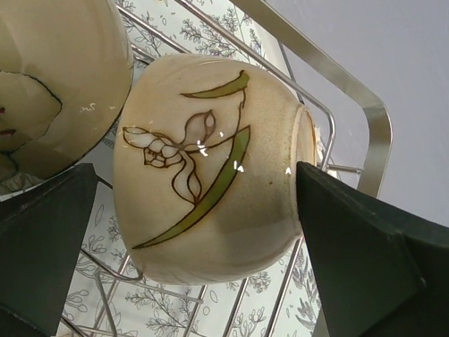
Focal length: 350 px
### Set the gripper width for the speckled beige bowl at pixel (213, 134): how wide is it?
2.6 inches

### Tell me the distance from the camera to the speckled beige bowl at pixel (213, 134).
That's 5.0 inches.

